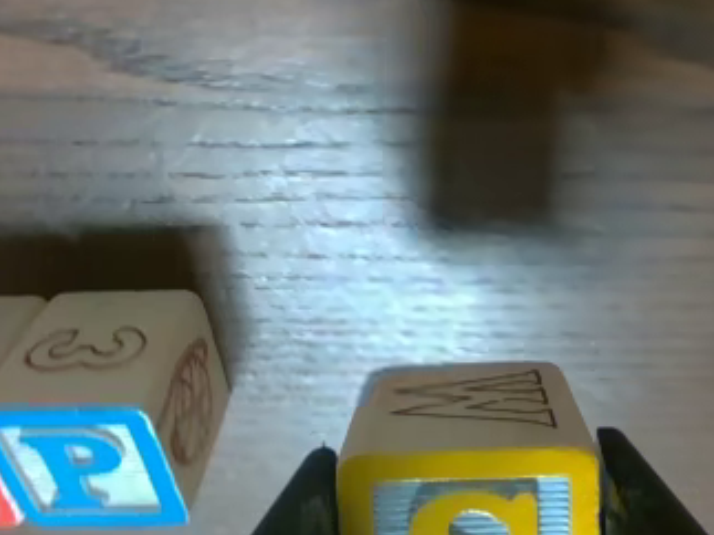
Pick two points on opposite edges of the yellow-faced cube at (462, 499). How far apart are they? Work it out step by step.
Physical size ≈ 2.9 cm
Endpoints: (339, 499), (597, 499)
Size in pixels = 597 − 339 = 258 px
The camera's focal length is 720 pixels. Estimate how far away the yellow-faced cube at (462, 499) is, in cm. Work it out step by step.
Distance from the camera = focal length × physical size / size in pixels = 720 × 2.9 / 258 = 8.1 cm
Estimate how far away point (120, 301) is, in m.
0.134
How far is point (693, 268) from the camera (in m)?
0.134
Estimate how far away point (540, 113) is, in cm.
11.7
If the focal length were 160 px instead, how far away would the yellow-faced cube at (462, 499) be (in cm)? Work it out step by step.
Distance from the camera = focal length × physical size / size in pixels = 160 × 2.9 / 258 = 1.8 cm
